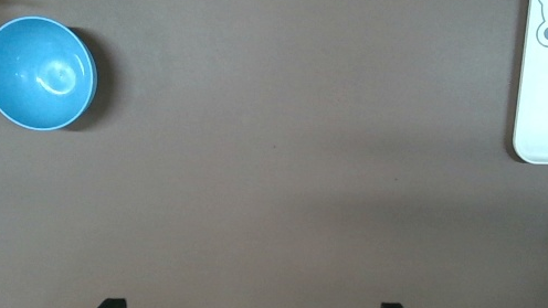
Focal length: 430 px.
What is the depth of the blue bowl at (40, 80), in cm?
54.1
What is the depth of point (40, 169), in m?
0.58
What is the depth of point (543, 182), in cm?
59.1
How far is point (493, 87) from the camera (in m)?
0.57
